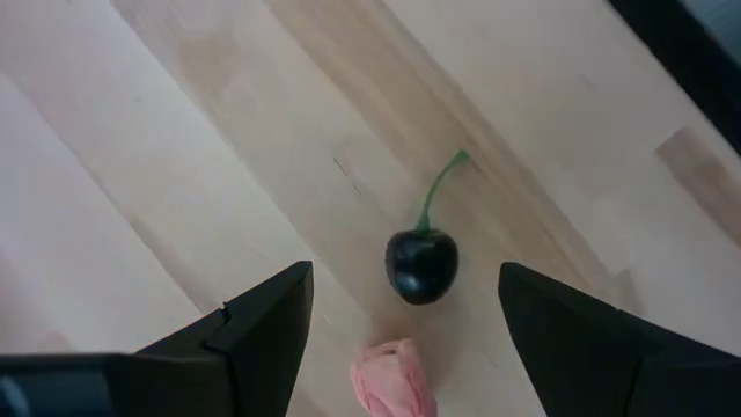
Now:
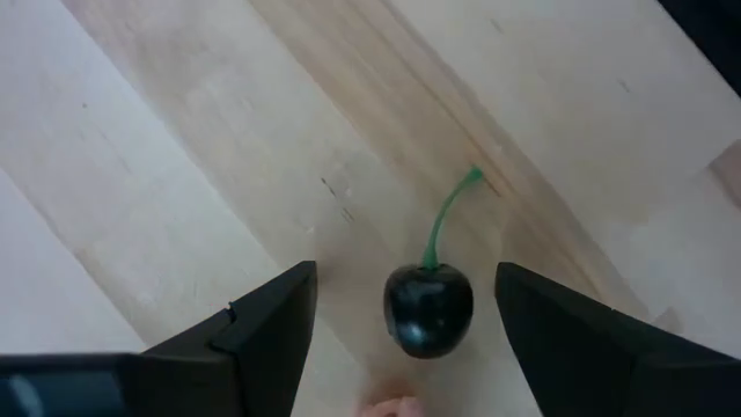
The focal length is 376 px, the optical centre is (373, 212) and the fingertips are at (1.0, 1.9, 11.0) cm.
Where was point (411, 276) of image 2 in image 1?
[408, 238]
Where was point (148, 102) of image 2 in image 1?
[190, 96]
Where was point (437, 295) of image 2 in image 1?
[429, 252]
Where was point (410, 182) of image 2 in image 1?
[407, 161]
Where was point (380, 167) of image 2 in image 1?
[382, 149]
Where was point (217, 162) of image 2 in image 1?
[247, 147]
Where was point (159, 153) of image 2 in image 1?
[199, 139]
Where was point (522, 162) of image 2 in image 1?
[502, 145]
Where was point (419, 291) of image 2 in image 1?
[414, 249]
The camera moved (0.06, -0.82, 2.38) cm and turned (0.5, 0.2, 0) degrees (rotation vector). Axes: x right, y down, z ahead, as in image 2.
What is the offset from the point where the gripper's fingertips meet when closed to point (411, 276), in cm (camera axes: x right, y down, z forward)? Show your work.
Match in image 1: (408, 238)
Lens distortion: small
With the camera's turn undone = (408, 238) rotated by (-0.5, -0.2, 0) degrees = (407, 241)
Parallax in y = 241 - 276 = -35 px
Pixels from centre = 241 - 212 = 29 px
Depth = (focal length × move down - pixels from centre × move ahead) / parallax = (376 × (-0.82) - 29 × 2.38) / (-35) = (-308.32 - 69.02) / (-35) = -377.34 / (-35) = 10.8 cm
Right of the camera = (x - centre x) × depth / focal length = (411 - 373) × 10.8 / 376 = 1.1 cm
Down from the camera = (y - centre y) × depth / focal length = (276 - 212) × 10.8 / 376 = 1.8 cm
From the fingertips = (right, down, depth) - fingertips = (1.1, 1.8, 10.8) - (1.0, 1.9, 11.0) = (0.1, -0.1, -0.2) cm
Between the fingers? yes
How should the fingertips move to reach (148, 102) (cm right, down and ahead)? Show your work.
Match in image 1: (190, 96)
Lens distortion: small
With the camera's turn undone = (190, 96) rotated by (-0.5, -0.2, 0) degrees = (189, 99)
Parallax in x = 189 - 148 = 41 px
Pixels from centre = 189 - 373 = -184 px
Depth = (focal length × move right - pixels from centre × move ahead) / parallax = (376 × 0.06 - (-184) × 2.38) / 41 = (22.56 - (-437.92)) / 41 = 460.48 / 41 = 11.2 cm
Right of the camera = (x - centre x) × depth / focal length = (148 - 373) × 11.2 / 376 = -6.7 cm
Down from the camera = (y - centre y) × depth / focal length = (102 - 212) × 11.2 / 376 = -3.3 cm
From the fingertips = (right, down, depth) - fingertips = (-6.7, -3.3, 11.2) - (1.0, 1.9, 11.0) = (-7.7, -5.2, 0.2) cm
Between the fingers? no
